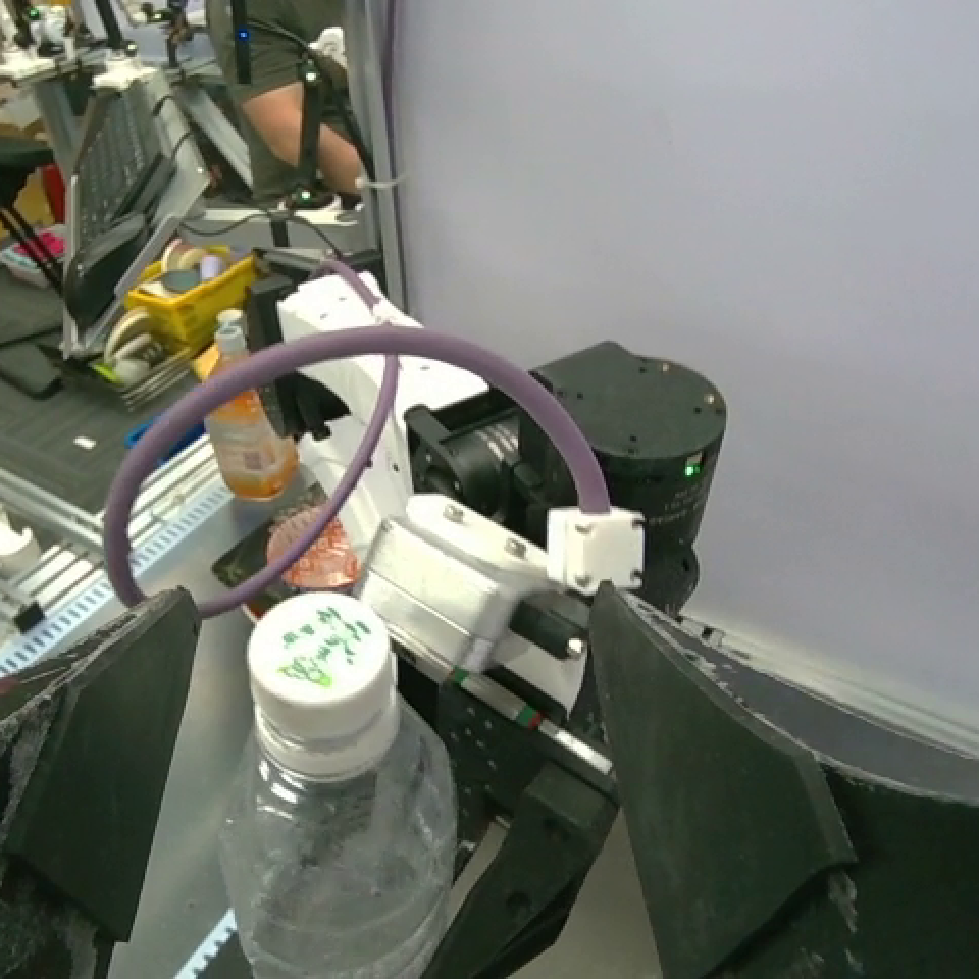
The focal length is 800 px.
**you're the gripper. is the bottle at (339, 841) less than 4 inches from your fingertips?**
yes

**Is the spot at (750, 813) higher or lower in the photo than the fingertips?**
lower

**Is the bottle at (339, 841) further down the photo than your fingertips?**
yes

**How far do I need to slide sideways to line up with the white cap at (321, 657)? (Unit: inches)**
left 0.6 inches

